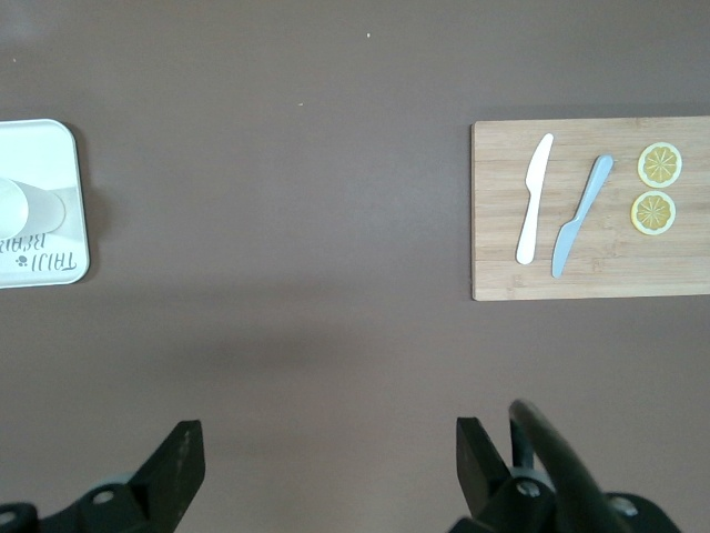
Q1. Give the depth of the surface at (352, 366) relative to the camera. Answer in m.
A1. 0.601

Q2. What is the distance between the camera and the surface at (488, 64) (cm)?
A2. 56.8

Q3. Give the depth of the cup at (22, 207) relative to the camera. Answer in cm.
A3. 52.3

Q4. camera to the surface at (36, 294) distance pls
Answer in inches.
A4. 23.3

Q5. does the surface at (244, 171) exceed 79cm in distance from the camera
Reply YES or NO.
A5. NO

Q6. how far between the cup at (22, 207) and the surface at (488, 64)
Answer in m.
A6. 0.620

